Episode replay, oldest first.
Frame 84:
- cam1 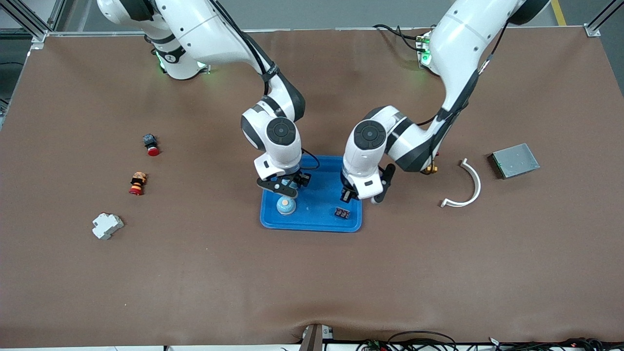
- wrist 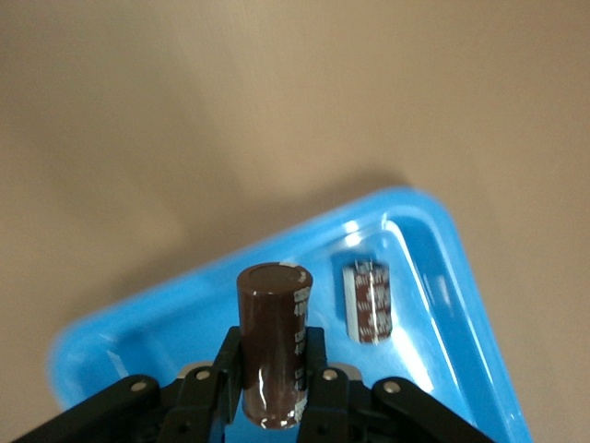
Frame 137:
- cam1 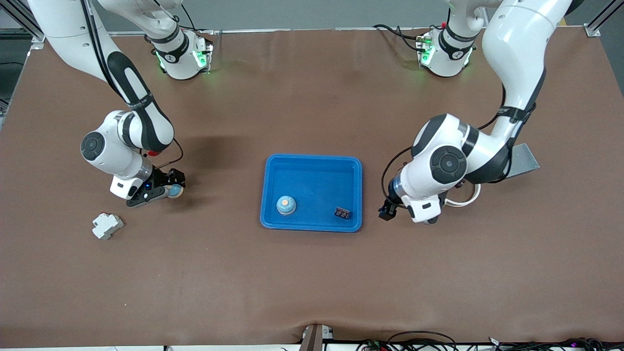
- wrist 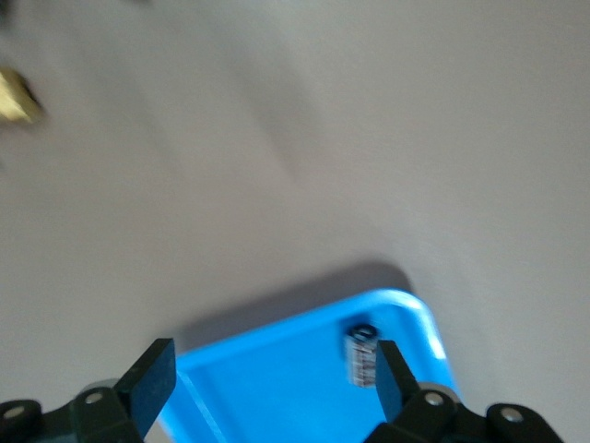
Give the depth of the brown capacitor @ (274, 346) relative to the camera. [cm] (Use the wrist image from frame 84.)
13.0 centimeters.
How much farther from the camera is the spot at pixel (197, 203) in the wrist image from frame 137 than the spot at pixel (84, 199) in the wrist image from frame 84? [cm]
7.1 centimeters.
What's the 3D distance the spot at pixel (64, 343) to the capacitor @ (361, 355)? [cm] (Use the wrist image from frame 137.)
28.7 centimeters.
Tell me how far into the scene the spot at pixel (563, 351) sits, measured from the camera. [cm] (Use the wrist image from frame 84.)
26.1 centimeters.
